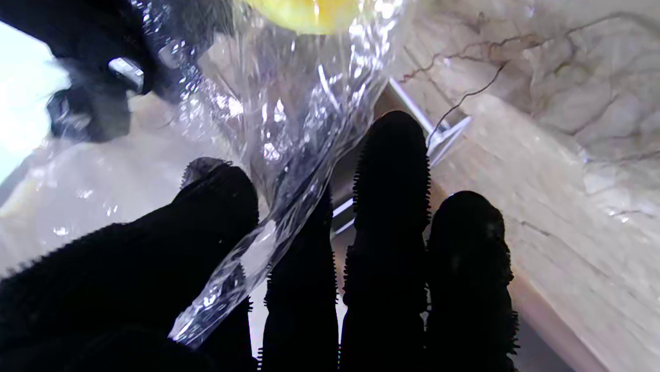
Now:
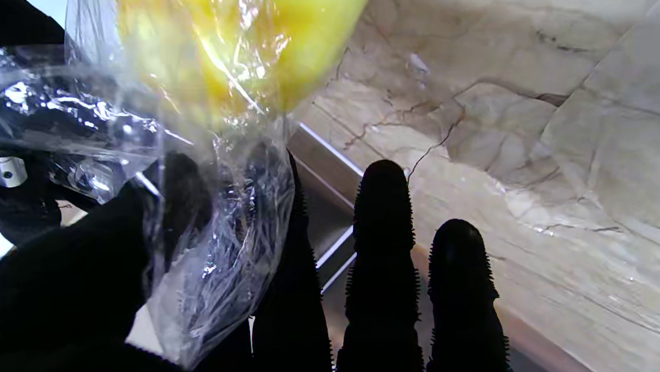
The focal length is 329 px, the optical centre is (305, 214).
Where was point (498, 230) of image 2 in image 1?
[556, 204]
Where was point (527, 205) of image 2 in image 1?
[608, 183]
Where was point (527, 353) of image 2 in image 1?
[536, 328]
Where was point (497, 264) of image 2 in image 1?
[536, 239]
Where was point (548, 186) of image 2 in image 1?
[646, 165]
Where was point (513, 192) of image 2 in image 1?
[597, 164]
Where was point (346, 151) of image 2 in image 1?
[403, 84]
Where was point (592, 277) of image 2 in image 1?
[649, 274]
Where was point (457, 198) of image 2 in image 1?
[519, 160]
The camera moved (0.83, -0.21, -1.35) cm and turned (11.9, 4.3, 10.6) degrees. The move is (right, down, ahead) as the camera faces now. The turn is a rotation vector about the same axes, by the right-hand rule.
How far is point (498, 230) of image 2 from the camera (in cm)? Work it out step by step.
Same point in image 1: (556, 204)
Lens distortion: small
With the camera's turn undone = (556, 204) rotated by (-11.9, -4.3, -10.6) degrees = (520, 229)
Parallax in x = 520 - 498 = 22 px
Pixels from centre = 520 - 305 = 215 px
Depth = (focal length * move right - pixels from centre * move ahead) / parallax = (329 * 0.83 - 215 * (-1.35)) / 22 = (273.07 - (-290.25)) / 22 = 563.32 / 22 = 25.6 cm
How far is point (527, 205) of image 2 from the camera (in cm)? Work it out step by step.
Same point in image 1: (608, 183)
Lens distortion: small
With the camera's turn undone = (608, 183) rotated by (-11.9, -4.3, -10.6) degrees = (558, 202)
Parallax in x = 558 - 527 = 31 px
Pixels from centre = 558 - 305 = 253 px
Depth = (focal length * move right - pixels from centre * move ahead) / parallax = (329 * 0.83 - 253 * (-1.35)) / 31 = (273.07 - (-341.55)) / 31 = 614.62 / 31 = 19.8 cm
